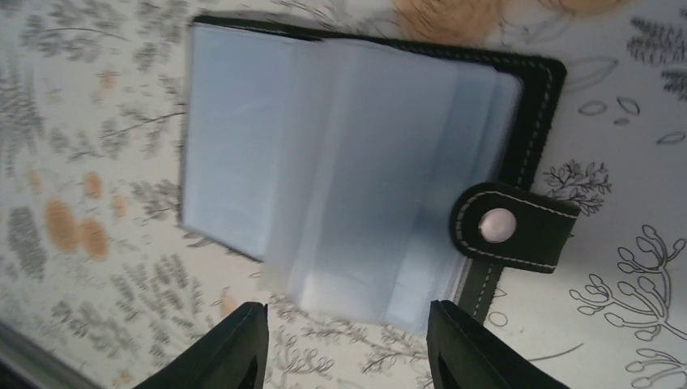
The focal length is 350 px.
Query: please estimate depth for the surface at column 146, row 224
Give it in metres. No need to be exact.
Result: 0.21 m
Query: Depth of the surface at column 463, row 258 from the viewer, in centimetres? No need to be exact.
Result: 12 cm
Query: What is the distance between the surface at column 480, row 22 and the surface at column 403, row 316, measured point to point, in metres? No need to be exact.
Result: 0.11 m
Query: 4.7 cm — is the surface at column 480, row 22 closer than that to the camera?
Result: no
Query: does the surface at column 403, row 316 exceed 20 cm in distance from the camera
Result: no
